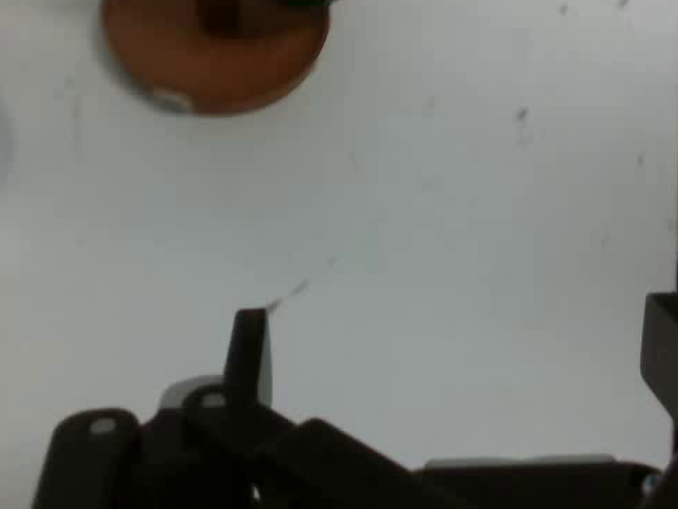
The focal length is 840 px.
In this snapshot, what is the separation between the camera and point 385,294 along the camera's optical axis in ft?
1.615

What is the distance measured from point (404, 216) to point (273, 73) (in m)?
0.125

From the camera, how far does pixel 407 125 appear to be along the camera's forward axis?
0.544m

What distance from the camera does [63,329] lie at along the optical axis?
1.496 ft

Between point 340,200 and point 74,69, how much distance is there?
18.8 cm

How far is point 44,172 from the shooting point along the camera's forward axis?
494mm

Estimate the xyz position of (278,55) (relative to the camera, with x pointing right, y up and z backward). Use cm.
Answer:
(-3.9, 12.8, -53.9)

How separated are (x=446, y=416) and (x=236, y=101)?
0.224 meters

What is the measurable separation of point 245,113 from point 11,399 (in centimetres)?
21.8

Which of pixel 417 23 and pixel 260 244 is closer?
pixel 260 244

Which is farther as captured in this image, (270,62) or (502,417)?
(270,62)

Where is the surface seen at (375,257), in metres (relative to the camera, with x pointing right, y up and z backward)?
(0.022, -0.002, -0.501)

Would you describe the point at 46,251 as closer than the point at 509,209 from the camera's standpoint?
Yes

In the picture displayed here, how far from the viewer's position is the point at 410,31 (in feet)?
1.893

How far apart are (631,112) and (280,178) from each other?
0.243 metres

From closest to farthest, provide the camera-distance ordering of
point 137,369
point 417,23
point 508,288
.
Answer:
point 137,369, point 508,288, point 417,23

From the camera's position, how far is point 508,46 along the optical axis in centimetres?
58.3

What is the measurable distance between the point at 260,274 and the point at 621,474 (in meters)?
0.381

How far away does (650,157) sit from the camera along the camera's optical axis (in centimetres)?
55.9

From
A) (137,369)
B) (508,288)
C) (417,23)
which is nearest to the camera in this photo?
(137,369)

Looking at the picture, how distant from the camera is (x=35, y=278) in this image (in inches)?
18.32

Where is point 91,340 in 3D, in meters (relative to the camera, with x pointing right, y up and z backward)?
(-0.134, -0.046, -0.456)

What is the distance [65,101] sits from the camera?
51.6 centimetres
